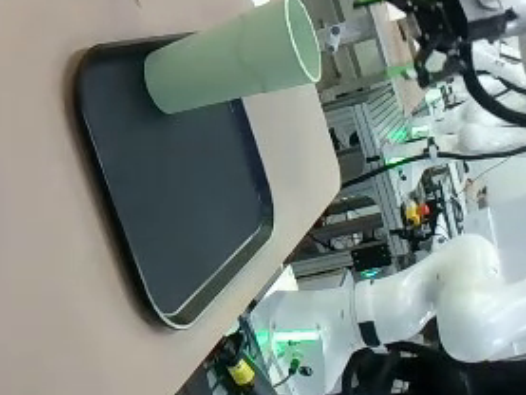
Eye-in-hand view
the pale green cup at (264, 50) physical width: 3 in.
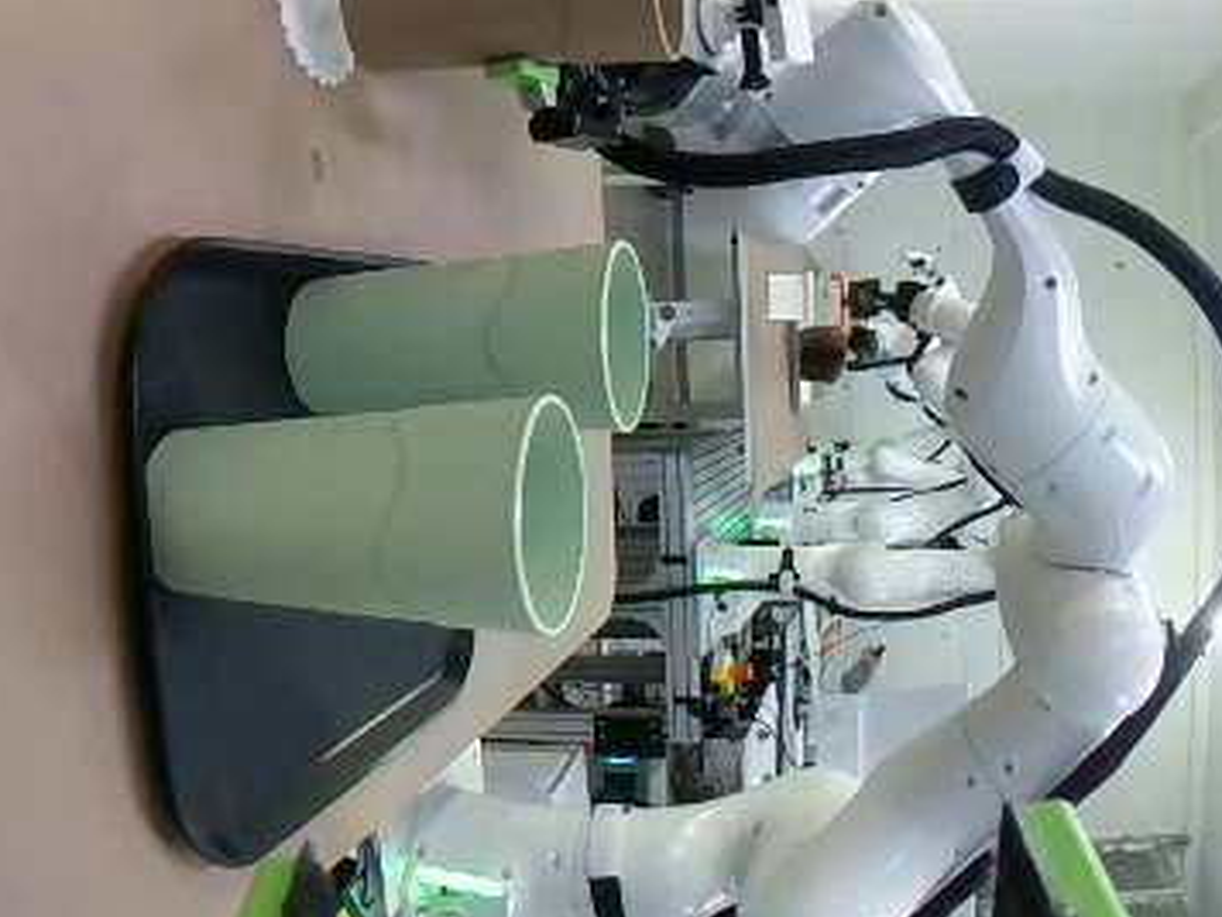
the pale mint-green tapered tumbler at (444, 510) physical width: 3 in.
